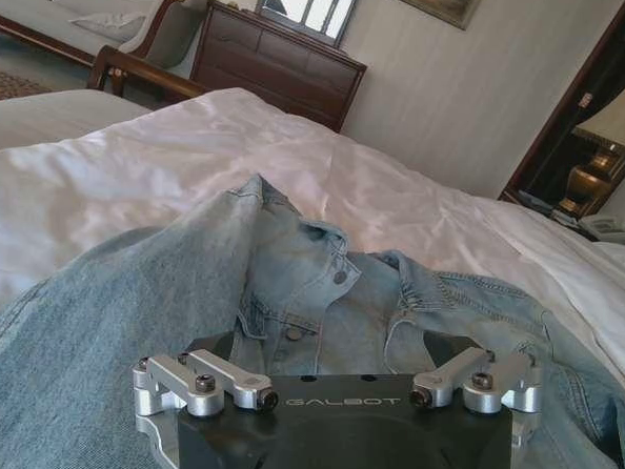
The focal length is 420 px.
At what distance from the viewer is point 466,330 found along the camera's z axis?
22.94 inches

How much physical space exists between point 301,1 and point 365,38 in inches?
22.32

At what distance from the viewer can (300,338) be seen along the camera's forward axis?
45.9 centimetres

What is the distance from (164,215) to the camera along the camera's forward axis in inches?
23.12

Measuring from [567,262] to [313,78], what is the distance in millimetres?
2339

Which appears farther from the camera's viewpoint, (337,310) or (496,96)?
(496,96)

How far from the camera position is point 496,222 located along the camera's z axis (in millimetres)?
1398

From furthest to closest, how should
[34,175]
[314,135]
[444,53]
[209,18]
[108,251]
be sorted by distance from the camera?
[444,53]
[209,18]
[314,135]
[34,175]
[108,251]

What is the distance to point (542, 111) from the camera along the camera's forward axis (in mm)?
3449

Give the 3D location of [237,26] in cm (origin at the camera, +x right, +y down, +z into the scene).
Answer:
(-51.8, -143.0, 286.5)

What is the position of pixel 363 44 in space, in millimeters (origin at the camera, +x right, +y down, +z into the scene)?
(405, -1511, 3327)

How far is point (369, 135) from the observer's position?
360.8 cm

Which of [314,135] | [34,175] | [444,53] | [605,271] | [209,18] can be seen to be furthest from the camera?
[444,53]

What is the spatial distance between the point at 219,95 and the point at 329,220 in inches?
29.92

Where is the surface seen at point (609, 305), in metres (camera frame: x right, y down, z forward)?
(0.632, 0.151, 0.877)

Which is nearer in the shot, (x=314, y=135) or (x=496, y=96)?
(x=314, y=135)

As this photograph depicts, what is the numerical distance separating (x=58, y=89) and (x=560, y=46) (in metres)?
3.679

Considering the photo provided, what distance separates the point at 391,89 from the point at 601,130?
166.9cm

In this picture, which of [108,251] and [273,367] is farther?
[273,367]

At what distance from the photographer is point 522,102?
3429 mm

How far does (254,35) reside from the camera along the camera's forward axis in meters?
2.882

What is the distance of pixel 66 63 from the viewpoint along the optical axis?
3.263 metres

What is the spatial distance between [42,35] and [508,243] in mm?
3060
